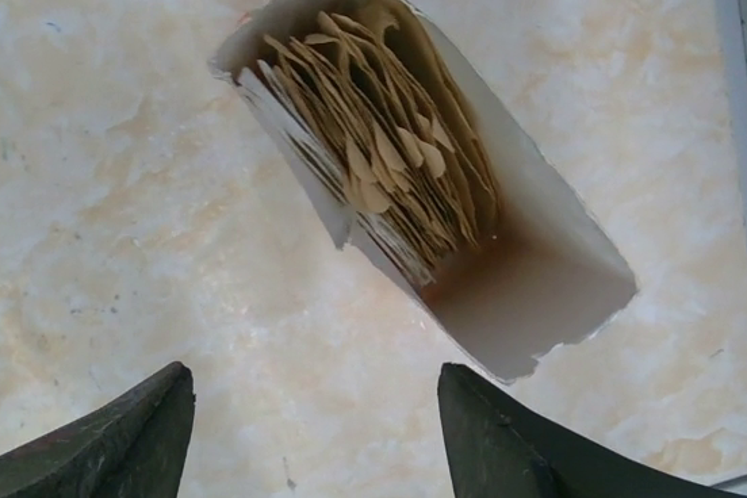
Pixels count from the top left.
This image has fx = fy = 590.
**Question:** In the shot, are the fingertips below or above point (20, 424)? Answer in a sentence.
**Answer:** The fingertips appear above point (20, 424) in the shot.

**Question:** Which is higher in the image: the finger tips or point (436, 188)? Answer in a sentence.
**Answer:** Point (436, 188) is higher in the image.

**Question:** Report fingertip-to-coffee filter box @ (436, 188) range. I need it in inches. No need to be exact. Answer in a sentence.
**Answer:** The coffee filter box sits 3 in from the gripper's fingertips.

